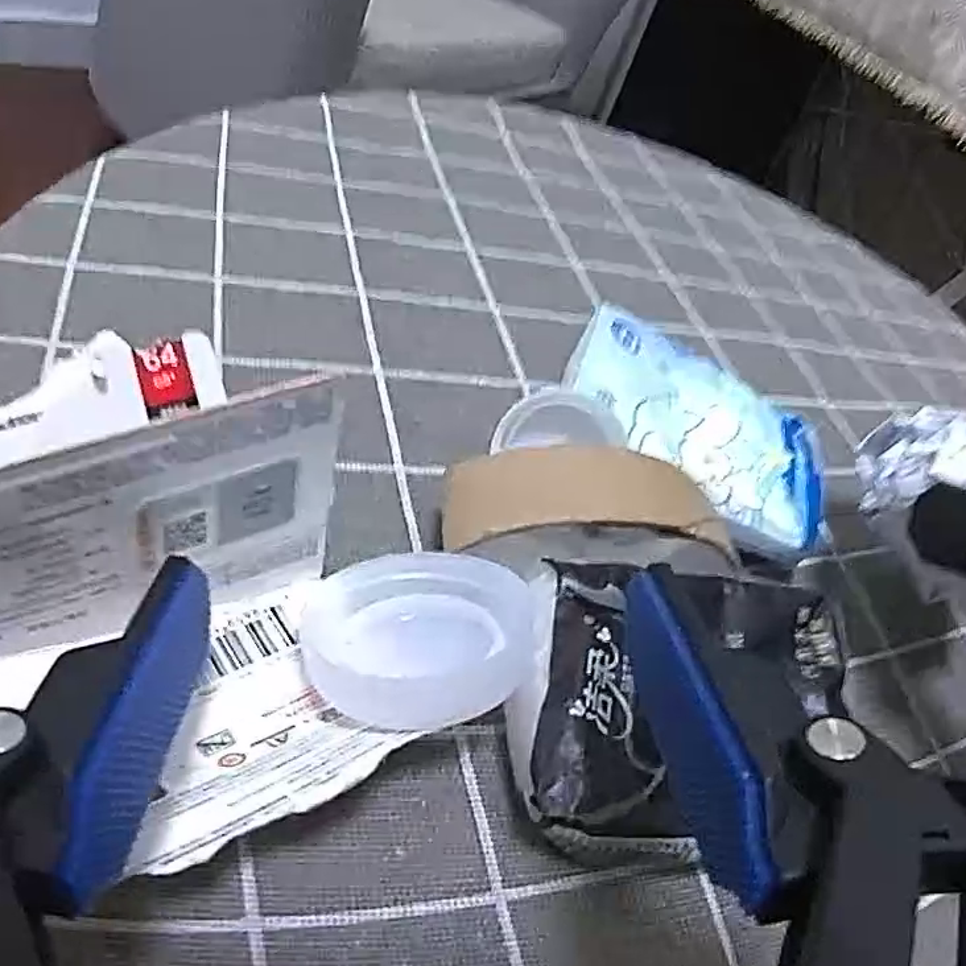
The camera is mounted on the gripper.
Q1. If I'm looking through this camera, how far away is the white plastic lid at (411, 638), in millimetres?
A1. About 133 millimetres

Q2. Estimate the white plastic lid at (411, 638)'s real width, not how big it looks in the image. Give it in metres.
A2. About 0.040 metres

